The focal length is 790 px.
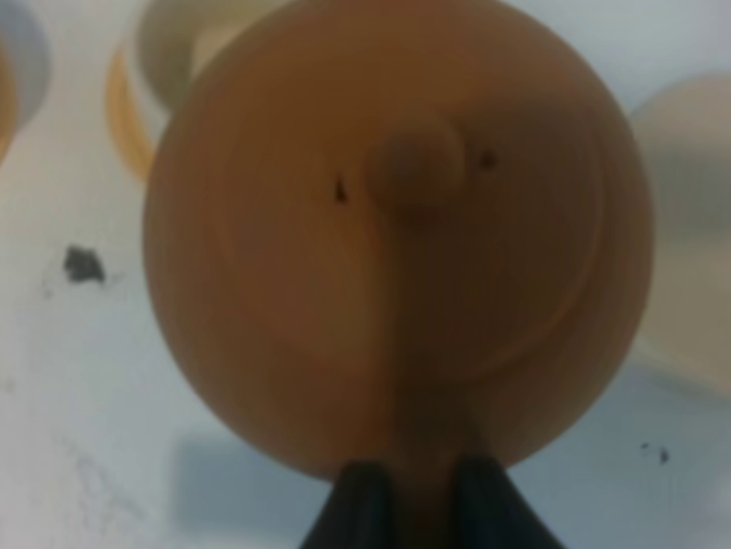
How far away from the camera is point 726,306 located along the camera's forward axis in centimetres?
23.6

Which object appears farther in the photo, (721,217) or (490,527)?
(721,217)

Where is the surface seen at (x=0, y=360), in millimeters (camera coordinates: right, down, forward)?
(-90, 21, 199)

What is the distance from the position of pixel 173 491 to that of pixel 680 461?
0.145m

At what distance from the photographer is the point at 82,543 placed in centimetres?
19.6

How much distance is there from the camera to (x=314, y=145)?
12.5 cm

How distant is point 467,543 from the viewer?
96mm

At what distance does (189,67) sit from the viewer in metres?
0.208

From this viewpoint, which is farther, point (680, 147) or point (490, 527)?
point (680, 147)

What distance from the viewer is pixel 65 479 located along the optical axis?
0.648 feet

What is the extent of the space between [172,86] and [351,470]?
12.5 cm

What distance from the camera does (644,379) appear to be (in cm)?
23.7

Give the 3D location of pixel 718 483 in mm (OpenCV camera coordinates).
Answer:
(105, 62, 235)

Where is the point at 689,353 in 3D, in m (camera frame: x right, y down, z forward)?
(0.096, 0.023, 0.236)

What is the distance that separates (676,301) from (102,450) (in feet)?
0.542

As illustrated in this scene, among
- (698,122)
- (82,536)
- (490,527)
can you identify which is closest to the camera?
(490,527)

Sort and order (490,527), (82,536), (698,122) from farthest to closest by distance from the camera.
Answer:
(698,122)
(82,536)
(490,527)

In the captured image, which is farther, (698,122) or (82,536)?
(698,122)

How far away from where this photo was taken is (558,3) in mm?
269

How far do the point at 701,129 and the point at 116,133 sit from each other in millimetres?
171

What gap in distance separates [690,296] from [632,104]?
6.6 cm

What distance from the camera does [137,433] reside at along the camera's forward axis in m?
0.203
